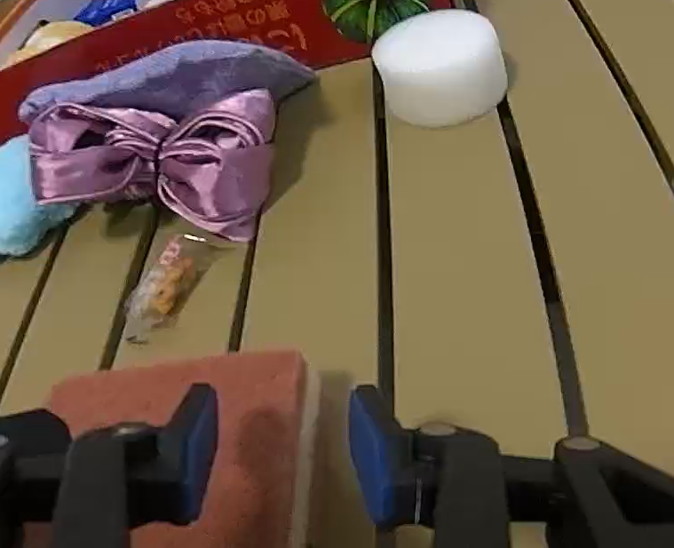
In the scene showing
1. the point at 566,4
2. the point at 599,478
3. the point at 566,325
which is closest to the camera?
the point at 599,478

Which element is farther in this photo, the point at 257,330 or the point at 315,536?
the point at 257,330

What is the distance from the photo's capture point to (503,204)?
24.7cm

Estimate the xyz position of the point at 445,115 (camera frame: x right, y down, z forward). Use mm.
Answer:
(48, -69, 283)

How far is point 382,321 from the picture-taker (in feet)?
0.77

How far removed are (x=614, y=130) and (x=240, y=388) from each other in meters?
0.18

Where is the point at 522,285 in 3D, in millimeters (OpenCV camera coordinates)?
(63, 4, 220)

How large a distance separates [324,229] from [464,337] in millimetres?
82

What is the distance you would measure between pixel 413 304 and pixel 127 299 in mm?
131

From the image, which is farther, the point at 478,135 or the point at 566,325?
the point at 478,135

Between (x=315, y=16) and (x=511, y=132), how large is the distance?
0.12 meters

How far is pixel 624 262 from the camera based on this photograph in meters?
0.21

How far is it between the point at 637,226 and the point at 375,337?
102mm

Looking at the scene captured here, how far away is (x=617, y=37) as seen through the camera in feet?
0.96

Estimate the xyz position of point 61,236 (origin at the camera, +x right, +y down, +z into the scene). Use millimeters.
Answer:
(-146, -19, 330)

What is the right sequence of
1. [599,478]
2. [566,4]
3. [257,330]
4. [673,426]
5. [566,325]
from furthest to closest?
1. [566,4]
2. [257,330]
3. [566,325]
4. [673,426]
5. [599,478]

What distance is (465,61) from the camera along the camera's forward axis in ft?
0.88

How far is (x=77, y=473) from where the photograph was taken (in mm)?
80

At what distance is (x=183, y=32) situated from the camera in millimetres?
333

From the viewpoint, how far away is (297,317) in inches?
9.52

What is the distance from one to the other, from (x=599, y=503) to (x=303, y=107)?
11.31 inches

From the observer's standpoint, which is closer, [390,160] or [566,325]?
[566,325]

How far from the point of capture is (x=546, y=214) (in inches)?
9.32
